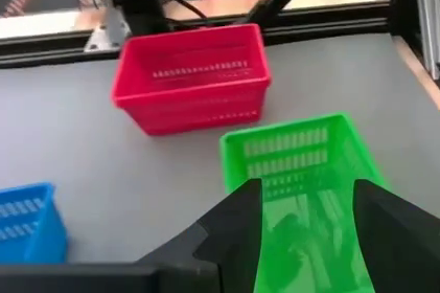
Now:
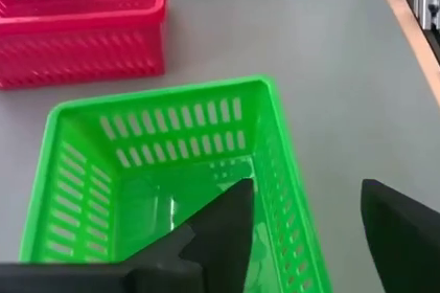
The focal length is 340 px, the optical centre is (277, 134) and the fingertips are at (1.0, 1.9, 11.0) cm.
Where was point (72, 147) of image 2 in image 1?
[231, 161]
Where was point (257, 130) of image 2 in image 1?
[336, 148]
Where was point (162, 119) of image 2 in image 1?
[279, 142]
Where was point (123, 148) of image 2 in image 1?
[252, 163]
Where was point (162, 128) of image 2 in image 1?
[278, 148]
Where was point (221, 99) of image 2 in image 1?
[315, 128]
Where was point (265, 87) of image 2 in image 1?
[344, 119]
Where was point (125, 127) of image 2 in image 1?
[257, 148]
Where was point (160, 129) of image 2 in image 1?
[277, 149]
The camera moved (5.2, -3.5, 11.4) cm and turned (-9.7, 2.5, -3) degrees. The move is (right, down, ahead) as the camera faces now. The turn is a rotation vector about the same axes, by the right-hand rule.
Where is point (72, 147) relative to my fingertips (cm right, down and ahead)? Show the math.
Match in image 1: (231, 161)
Lens distortion: small
Corrected for the turn = (231, 161) rotated by (9.7, -2.5, 3) degrees = (216, 100)
Shift in x = 216 - 72 = 144 px
Pixels from centre = 216 - 277 = -61 px
Depth = (focal length * move right - pixels from centre * move ahead) / shift = (340 * 5.2 - (-61) * 11.4) / 144 = (1768 - (-695.4)) / 144 = 2463.4 / 144 = 17.1 cm
Right of the camera = (x - centre x) * depth / focal length = (72 - 277) * 17.1 / 340 = -10.3 cm
Down from the camera = (y - centre y) * depth / focal length = (147 - 134) * 17.1 / 340 = 0.7 cm
From the fingertips = (right, down, depth) - fingertips = (-10.3, 0.7, 17.1) - (1.0, 1.9, 11.0) = (-11.3, -1.2, 6.1) cm
Would the fingertips close on that exact spot? no
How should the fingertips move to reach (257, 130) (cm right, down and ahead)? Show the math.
Match in image 1: (336, 148)
Lens distortion: small
Corrected for the turn = (336, 148) rotated by (9.7, -2.5, 3) degrees = (322, 93)
Shift in x = 322 - 257 = 65 px
Pixels from centre = 322 - 277 = 45 px
Depth = (focal length * move right - pixels from centre * move ahead) / shift = (340 * 5.2 - 45 * 11.4) / 65 = (1768 - 513) / 65 = 1255 / 65 = 19.3 cm
Right of the camera = (x - centre x) * depth / focal length = (257 - 277) * 19.3 / 340 = -1.1 cm
Down from the camera = (y - centre y) * depth / focal length = (130 - 134) * 19.3 / 340 = -0.2 cm
From the fingertips = (right, down, depth) - fingertips = (-1.1, -0.2, 19.3) - (1.0, 1.9, 11.0) = (-2.1, -2.1, 8.3) cm
Would the fingertips close on that exact spot? no
